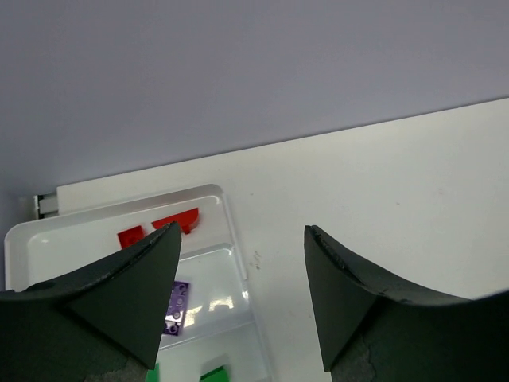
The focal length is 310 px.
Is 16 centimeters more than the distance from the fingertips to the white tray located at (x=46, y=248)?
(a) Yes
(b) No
b
